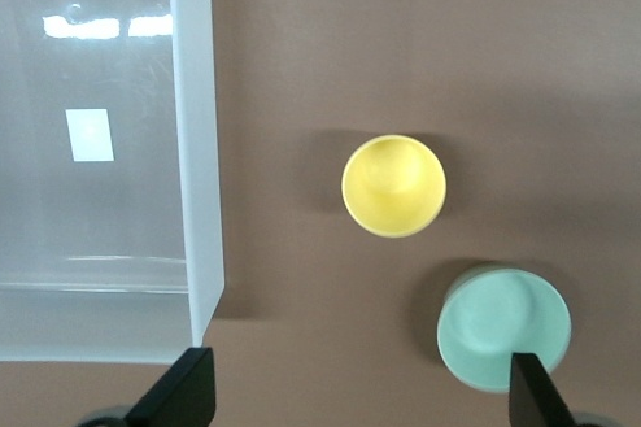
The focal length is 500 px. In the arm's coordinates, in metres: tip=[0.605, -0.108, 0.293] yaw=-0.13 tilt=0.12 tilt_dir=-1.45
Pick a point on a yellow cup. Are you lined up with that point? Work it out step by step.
Yellow cup: pixel (395, 177)
Where the gripper would land: (372, 197)
Gap right in the picture ≈ 0.020 m
Gap up in the picture ≈ 0.014 m
Picture right, in the arm's axes = (cos(yaw), sin(yaw)) = (cos(-0.13), sin(-0.13)) = (0.992, -0.130)
Picture up, in the arm's axes = (-sin(yaw), cos(yaw)) = (0.130, 0.992)
Move = gap right × picture right + gap up × picture up = 0.020 × (0.992, -0.130) + 0.014 × (0.130, 0.992) = (0.022, 0.011) m
Goal = tip + move = (0.605, -0.108) + (0.022, 0.011) = (0.627, -0.097) m
Distance to move = √(0.022² + 0.011²) = 0.025 m
Lined up (within 0.02 m)? 0.025 ≥ 0.02, so no
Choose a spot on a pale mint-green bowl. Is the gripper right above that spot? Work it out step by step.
Pale mint-green bowl: pixel (501, 310)
Where the gripper would land: (372, 197)
Gap right in the picture ≈ 0.121 m
Gap up in the picture ≈ -0.122 m
Picture right, in the arm's axes = (cos(yaw), sin(yaw)) = (cos(-0.13), sin(-0.13)) = (0.992, -0.130)
Picture up, in the arm's axes = (-sin(yaw), cos(yaw)) = (0.130, 0.992)
Move = gap right × picture right + gap up × picture up = 0.121 × (0.992, -0.130) + (-0.122) × (0.130, 0.992) = (0.104, -0.137) m
Goal = tip + move = (0.605, -0.108) + (0.104, -0.137) = (0.709, -0.245) m
Distance to move = √(0.104² + (-0.137)²) = 0.172 m
Lined up (within 0.02 m)? 0.172 ≥ 0.02, so no
